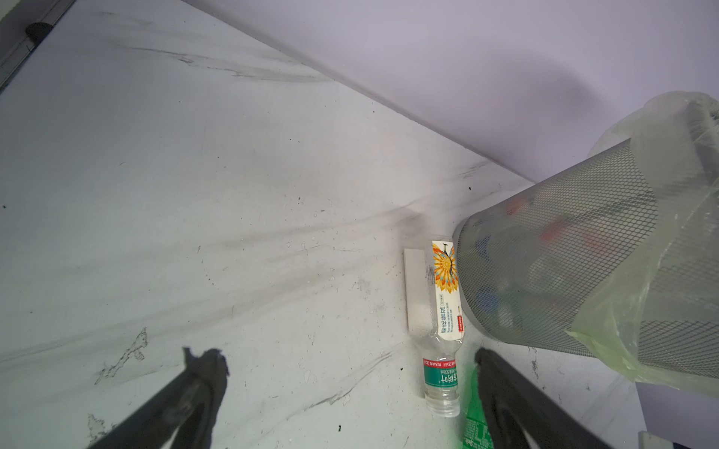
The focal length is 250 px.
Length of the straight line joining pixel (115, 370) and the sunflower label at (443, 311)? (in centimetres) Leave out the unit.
33.4
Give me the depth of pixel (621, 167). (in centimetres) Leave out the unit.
24.2
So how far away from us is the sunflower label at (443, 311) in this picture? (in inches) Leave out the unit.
12.3
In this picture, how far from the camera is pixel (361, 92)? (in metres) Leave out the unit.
0.463
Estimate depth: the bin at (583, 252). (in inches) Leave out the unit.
10.0
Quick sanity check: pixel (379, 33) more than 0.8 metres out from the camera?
No.
